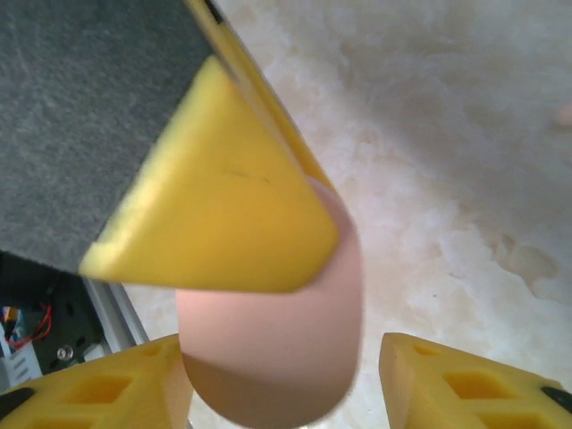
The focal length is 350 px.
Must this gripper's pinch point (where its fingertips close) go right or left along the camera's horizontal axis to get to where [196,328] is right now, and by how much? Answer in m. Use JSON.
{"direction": "left", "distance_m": 0.020}

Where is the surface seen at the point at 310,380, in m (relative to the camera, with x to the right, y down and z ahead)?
(0.005, 0.035, 0.075)

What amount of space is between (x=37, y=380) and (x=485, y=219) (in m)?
0.27

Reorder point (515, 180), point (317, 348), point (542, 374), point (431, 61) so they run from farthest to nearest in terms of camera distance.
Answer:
point (431, 61) > point (515, 180) > point (542, 374) > point (317, 348)

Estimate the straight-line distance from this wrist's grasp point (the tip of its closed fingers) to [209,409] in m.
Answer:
0.23

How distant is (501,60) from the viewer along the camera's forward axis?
0.28 metres

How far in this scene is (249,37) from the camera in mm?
366

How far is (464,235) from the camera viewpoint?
0.26m

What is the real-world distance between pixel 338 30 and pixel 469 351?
0.30m

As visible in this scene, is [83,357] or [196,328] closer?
[196,328]

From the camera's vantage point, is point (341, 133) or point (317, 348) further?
point (341, 133)

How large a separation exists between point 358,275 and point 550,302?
23.0 cm

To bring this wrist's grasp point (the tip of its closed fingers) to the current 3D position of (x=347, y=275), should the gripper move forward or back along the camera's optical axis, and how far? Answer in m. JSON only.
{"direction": "back", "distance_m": 0.023}

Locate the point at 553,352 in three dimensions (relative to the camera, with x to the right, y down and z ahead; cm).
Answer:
(17.1, 8.6, 22.2)

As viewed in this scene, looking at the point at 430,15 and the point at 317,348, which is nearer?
the point at 317,348

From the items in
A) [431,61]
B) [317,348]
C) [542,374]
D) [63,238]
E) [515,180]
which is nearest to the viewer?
[63,238]

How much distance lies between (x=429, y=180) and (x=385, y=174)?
0.111 feet

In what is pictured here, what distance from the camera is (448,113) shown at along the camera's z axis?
281 millimetres

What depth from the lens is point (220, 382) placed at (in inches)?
3.07

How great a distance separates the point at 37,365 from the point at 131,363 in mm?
367

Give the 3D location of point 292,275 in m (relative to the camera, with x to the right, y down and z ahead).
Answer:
(0.001, 0.010, 0.062)

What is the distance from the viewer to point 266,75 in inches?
13.66

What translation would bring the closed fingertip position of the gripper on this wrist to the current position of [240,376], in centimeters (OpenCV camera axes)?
(-1.1, 0.0, -1.6)

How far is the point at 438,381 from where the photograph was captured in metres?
0.07

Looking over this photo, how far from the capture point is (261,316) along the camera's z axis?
0.07 metres

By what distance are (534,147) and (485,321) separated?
0.433ft

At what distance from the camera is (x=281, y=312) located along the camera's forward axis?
0.240 feet
